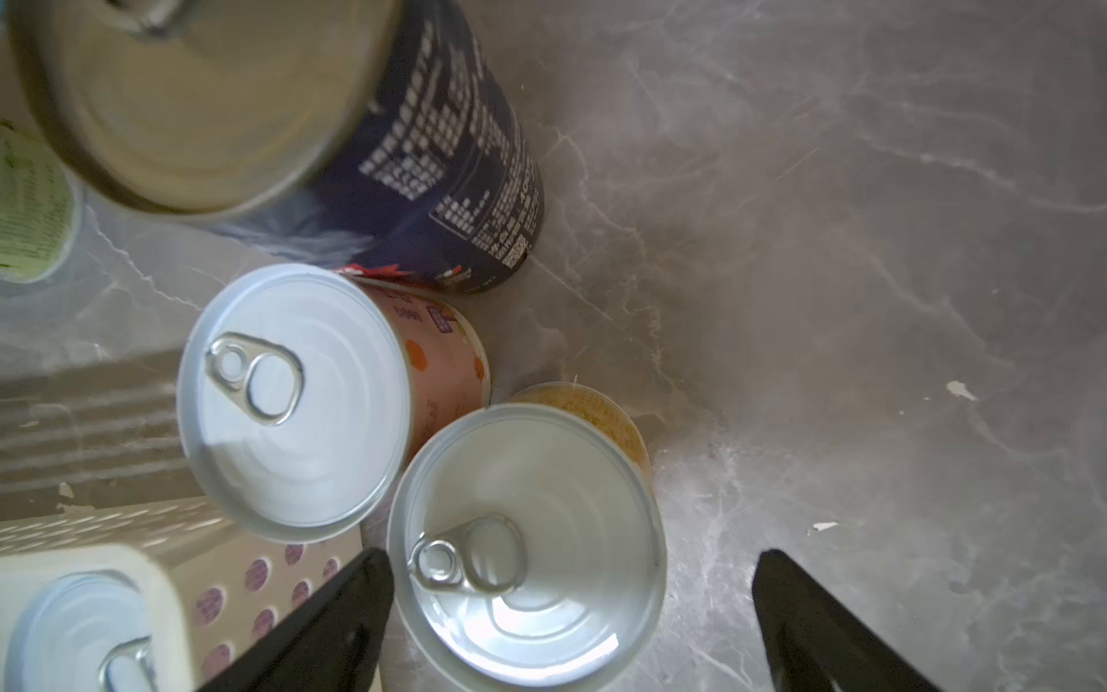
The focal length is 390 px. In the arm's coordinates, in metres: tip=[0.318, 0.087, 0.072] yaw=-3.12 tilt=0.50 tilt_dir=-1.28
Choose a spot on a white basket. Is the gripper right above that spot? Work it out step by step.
White basket: at (209, 575)
Spot straight below the gripper: (570, 560)
Error right in the image ≈ -0.098 m
Error up in the image ≈ -0.007 m
Image right, in the arm's axes = (cos(yaw), sin(yaw)) = (cos(-3.12), sin(-3.12)) = (-1.000, -0.022)
Image up, in the arm's axes = (-sin(yaw), cos(yaw)) = (0.022, -1.000)
Move = error right * image right + error up * image up = -0.098 * (-1.000, -0.022) + (-0.007) * (0.022, -1.000) = (0.098, 0.009) m
New position = tip + move = (0.318, 0.087) + (0.098, 0.009) = (0.416, 0.096) m
Distance to move = sqrt(0.098^2 + 0.009^2) = 0.098 m
Lined up (within 0.02 m)? 0.098 >= 0.02, so no
